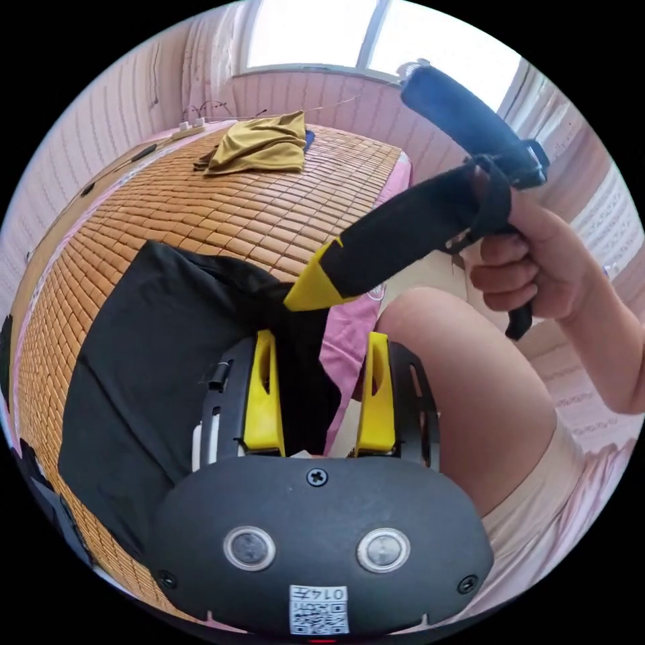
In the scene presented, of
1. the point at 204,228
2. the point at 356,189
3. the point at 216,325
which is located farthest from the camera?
the point at 356,189

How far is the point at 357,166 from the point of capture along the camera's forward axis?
1.264 ft

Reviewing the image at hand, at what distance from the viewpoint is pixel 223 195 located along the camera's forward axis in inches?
10.44

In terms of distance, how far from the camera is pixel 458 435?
0.13 metres

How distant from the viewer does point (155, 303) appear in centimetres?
16.9

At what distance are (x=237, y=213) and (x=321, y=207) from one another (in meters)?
0.14

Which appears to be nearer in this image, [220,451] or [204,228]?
[220,451]

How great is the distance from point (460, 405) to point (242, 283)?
249 mm

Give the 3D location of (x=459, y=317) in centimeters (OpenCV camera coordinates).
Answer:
(14.4, -1.3, 17.3)

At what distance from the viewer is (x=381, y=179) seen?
0.37 m

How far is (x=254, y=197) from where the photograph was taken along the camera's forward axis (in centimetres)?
27.1

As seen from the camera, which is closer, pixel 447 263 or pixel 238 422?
pixel 238 422

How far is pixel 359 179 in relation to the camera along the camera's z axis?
355 mm

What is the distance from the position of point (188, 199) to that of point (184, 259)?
0.646 feet

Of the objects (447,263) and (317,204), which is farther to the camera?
(447,263)

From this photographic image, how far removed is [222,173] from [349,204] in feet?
0.96

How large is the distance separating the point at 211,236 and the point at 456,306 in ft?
1.10

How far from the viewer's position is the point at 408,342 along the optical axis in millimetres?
186

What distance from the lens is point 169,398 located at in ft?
0.46

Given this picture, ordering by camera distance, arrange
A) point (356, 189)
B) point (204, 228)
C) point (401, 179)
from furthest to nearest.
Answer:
point (401, 179) → point (356, 189) → point (204, 228)

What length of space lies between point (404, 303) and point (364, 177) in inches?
14.25

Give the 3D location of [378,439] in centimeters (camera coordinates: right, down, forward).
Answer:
(2.0, 4.1, 6.2)

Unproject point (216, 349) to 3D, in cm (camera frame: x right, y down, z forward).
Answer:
(-10.7, 1.9, 16.9)
